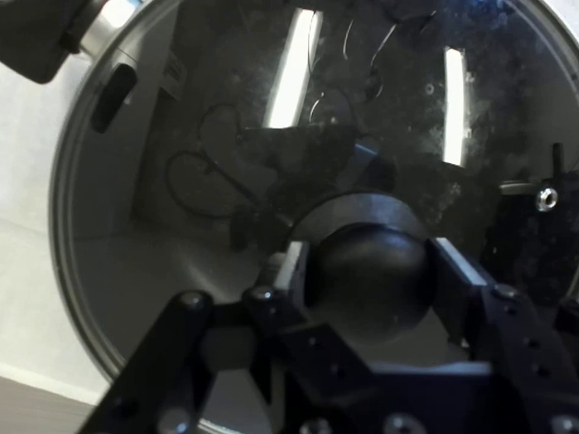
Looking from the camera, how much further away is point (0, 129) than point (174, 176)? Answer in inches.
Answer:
3.4in farther.
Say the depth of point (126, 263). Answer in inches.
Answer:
That's 7.7in.
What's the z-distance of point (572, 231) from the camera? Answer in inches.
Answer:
I'd say 7.8in.
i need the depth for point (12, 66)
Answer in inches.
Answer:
The depth is 6.9in.
